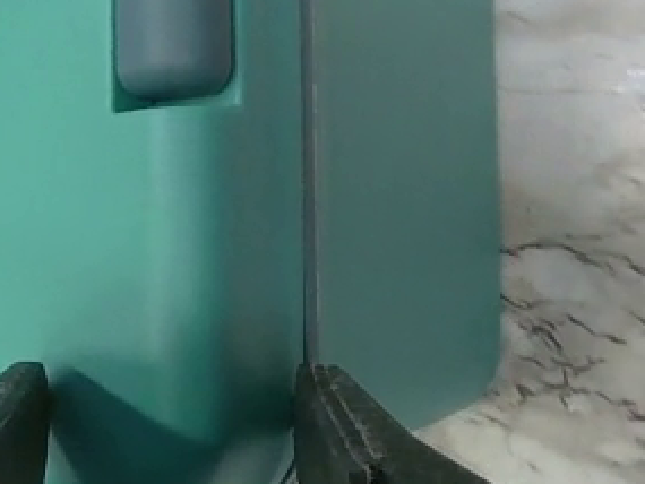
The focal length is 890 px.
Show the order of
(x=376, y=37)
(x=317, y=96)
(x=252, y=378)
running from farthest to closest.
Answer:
(x=376, y=37)
(x=317, y=96)
(x=252, y=378)

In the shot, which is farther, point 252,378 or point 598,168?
point 598,168

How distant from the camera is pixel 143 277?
13.6 cm

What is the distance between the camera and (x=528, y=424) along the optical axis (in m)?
0.27

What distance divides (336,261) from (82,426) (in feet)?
0.18

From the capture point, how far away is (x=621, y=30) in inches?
10.14

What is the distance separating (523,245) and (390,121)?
3.61 inches

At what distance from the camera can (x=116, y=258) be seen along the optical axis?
0.14 metres

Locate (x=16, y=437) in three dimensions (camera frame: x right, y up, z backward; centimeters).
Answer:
(-4.0, -2.6, -11.4)

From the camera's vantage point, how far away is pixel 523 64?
0.27 m

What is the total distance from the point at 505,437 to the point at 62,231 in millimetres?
167

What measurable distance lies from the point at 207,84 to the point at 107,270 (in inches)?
1.31

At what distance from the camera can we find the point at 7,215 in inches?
5.94

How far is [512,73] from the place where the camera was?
10.67 inches

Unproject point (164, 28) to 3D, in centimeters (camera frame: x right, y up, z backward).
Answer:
(-2.5, 3.3, -13.7)

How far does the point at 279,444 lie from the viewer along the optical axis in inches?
5.64

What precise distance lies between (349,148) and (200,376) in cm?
6.0

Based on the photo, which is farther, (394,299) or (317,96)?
(394,299)

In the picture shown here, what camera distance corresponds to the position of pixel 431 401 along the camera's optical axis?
0.710 ft

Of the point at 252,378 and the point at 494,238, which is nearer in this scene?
the point at 252,378

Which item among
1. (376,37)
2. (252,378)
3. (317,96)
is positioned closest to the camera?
(252,378)

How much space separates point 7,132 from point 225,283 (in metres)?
0.05

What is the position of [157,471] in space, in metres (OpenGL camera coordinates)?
(-0.025, -0.035, -0.134)
